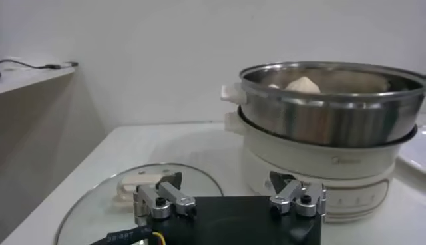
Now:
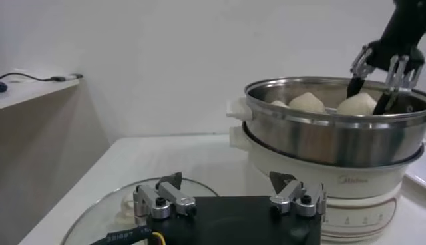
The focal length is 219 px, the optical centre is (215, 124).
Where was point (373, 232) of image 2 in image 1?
[365, 212]
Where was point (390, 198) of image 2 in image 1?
[382, 179]
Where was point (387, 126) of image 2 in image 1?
[381, 105]
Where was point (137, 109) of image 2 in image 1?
[133, 97]
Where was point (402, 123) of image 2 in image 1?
[396, 103]
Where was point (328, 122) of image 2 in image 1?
[323, 103]
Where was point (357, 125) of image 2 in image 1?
[351, 105]
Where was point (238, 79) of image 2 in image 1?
[235, 66]
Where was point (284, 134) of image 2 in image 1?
[279, 116]
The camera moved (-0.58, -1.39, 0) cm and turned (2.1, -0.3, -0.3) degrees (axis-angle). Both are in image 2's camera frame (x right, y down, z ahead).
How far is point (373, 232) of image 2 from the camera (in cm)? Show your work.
Match in image 1: (365, 212)
Lens distortion: small
With the camera's turn undone = (365, 212) rotated by (-2.1, 0.3, 0.3) degrees = (369, 223)
Parallax in y = 223 - 232 = -9 px, too small to triangulate
Depth ≈ 33.3 cm
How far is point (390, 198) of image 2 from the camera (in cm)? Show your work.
Match in image 1: (382, 179)
Lens distortion: small
With the camera's turn undone = (382, 179) rotated by (-2.1, 0.3, 0.3) degrees = (385, 189)
Parallax in y = 189 - 198 = -9 px, too small to triangulate
Depth ≈ 32.1 cm
